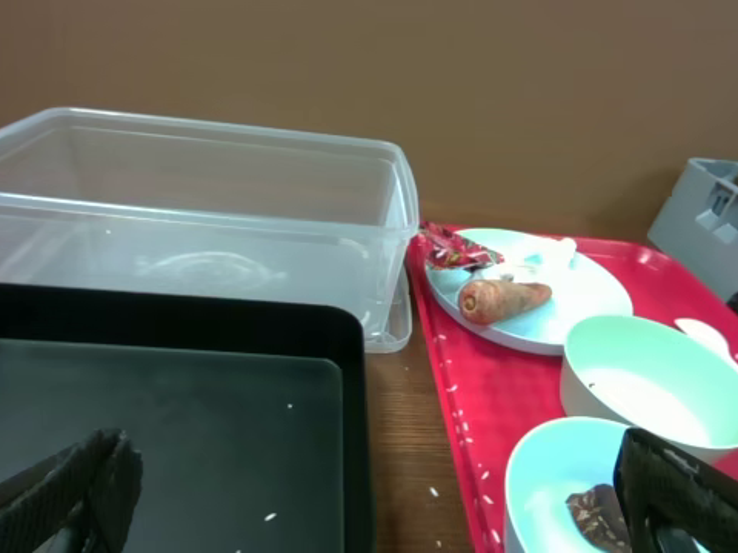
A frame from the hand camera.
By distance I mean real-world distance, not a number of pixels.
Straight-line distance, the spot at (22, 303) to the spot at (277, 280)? 16.5 centimeters
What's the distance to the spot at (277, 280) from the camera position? 34.0 centimeters
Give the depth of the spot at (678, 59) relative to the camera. 53.7 centimeters
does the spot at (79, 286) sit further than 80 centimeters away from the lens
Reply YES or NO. NO
